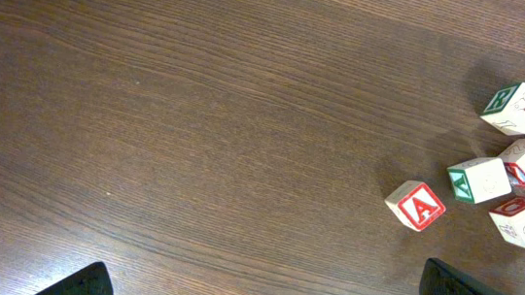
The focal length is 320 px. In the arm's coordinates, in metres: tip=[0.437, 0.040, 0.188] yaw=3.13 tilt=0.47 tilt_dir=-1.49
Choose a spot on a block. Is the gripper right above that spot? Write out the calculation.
Block: at (518, 107)
Going straight down, the gripper lands at: (277, 206)
Gap right in the picture ≈ 0.193 m
Gap up in the picture ≈ 0.084 m
Picture right, in the arm's axes = (cos(yaw), sin(yaw)) = (cos(3.13), sin(3.13)) = (-1.000, 0.012)
Picture up, in the arm's axes = (-sin(yaw), cos(yaw)) = (-0.012, -1.000)
Move = gap right * picture right + gap up * picture up = 0.193 * (-1.000, 0.012) + 0.084 * (-0.012, -1.000) = (-0.194, -0.082) m
Target = tip + move = (0.437, 0.040) + (-0.194, -0.082) = (0.243, -0.042) m
Distance to move = sqrt((-0.194)^2 + (-0.082)^2) = 0.211 m
Lined up (within 0.02 m)? 0.211 >= 0.02, so no
